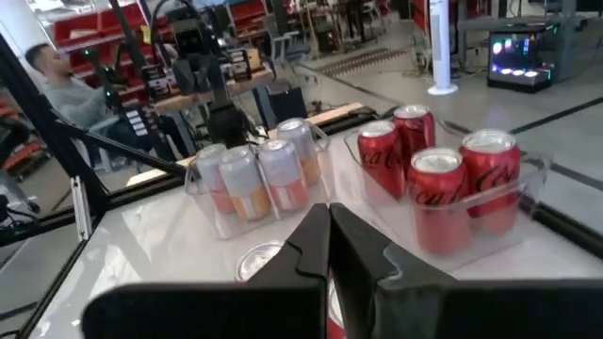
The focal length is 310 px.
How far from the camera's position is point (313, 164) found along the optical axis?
591mm

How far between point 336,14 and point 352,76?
4.175 feet

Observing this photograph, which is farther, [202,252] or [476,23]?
[476,23]

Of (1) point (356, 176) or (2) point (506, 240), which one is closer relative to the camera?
(2) point (506, 240)

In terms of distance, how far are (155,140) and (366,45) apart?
3806mm

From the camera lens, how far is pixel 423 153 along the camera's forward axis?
0.38m

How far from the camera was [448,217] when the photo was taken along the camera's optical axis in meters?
0.35

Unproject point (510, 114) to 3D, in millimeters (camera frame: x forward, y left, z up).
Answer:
(2302, -1605, 422)

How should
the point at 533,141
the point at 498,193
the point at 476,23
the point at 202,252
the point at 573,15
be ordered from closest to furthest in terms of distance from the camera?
the point at 498,193 → the point at 202,252 → the point at 533,141 → the point at 573,15 → the point at 476,23

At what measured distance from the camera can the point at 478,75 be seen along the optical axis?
3.14 metres

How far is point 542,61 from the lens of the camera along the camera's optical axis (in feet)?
8.22

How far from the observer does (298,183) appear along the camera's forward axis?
52.7 cm

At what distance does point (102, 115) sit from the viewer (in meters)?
2.21

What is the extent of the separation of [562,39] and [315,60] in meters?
2.86

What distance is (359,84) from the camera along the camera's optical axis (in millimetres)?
3629

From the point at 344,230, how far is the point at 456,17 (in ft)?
12.16

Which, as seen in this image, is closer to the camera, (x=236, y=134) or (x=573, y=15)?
(x=236, y=134)

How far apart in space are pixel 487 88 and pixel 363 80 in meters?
1.39

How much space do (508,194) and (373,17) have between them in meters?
5.15

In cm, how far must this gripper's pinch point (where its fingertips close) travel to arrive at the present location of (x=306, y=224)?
2.5

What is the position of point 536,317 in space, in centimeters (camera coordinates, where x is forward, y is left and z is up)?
(3.5, -2.7, -1.7)

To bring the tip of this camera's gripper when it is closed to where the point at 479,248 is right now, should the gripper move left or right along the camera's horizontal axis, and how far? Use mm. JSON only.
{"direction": "right", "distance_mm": 211}

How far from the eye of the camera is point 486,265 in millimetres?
368

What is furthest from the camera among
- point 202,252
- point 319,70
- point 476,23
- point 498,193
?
point 319,70

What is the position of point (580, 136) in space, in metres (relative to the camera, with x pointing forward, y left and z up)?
(1.924, -1.796, 0.214)

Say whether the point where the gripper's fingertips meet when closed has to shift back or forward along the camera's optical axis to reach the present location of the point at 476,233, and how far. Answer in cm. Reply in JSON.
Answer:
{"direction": "forward", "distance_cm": 25.1}

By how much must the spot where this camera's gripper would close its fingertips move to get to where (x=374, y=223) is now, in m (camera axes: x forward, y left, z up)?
(0.364, -0.105, -0.066)
